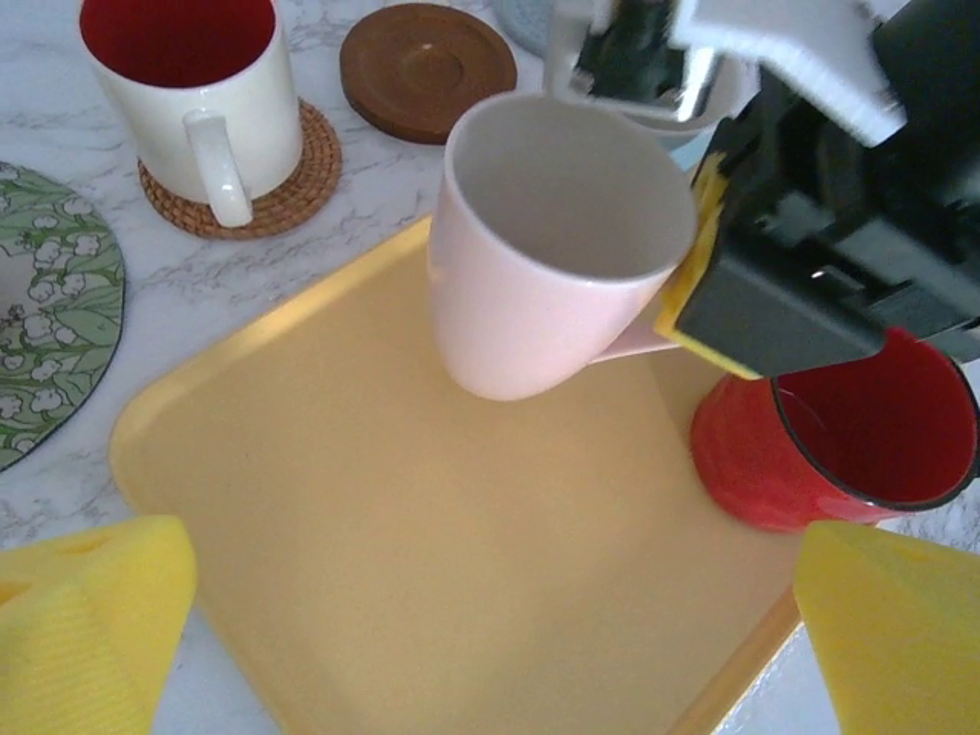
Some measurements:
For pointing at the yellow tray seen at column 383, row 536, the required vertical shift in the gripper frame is down.
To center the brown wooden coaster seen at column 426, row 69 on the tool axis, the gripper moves 1.8 inches to the left and 2.0 inches up.
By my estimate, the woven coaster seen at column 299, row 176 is 13.0 inches from the camera.
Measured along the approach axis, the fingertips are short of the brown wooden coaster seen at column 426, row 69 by 13.6 inches.
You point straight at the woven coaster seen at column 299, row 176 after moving 4.3 inches to the left and 0.0 inches up.
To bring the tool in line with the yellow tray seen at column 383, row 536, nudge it left.
